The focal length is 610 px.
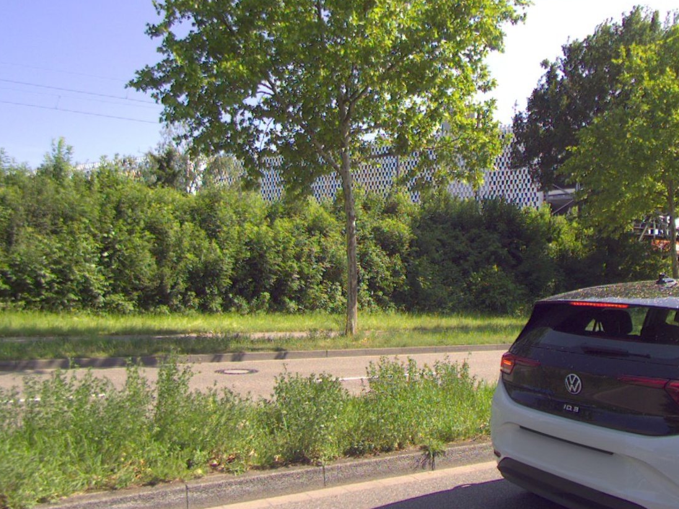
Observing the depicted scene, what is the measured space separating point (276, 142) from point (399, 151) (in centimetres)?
333

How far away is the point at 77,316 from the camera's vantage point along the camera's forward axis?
20.1m

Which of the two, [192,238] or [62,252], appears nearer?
[62,252]

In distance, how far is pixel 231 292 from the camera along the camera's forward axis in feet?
82.2

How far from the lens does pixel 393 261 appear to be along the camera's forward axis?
31.2 metres

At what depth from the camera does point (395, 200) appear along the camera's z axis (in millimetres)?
38067

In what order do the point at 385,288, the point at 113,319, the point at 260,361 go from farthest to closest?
the point at 385,288
the point at 113,319
the point at 260,361

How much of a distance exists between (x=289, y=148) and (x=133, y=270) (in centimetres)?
1035

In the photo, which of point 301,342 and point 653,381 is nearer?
point 653,381

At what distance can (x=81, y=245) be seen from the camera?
22933 millimetres

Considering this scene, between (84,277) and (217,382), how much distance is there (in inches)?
611

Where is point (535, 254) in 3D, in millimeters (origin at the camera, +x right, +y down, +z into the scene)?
(11601, 12, 35896)

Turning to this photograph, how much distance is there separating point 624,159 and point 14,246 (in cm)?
2184

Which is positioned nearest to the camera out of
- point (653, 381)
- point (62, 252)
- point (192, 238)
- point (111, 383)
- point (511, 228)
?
point (653, 381)

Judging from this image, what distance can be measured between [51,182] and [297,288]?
483 inches

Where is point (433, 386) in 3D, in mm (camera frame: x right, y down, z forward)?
(1016, 1369, 6489)

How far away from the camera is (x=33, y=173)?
2755 centimetres

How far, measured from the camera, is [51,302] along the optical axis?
22.2 meters

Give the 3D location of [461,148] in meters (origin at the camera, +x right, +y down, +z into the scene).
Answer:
(3.56, -2.95, 17.79)

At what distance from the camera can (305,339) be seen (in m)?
14.1

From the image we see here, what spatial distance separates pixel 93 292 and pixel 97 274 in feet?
2.32

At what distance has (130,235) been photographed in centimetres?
2551

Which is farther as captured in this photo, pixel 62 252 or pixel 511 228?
pixel 511 228
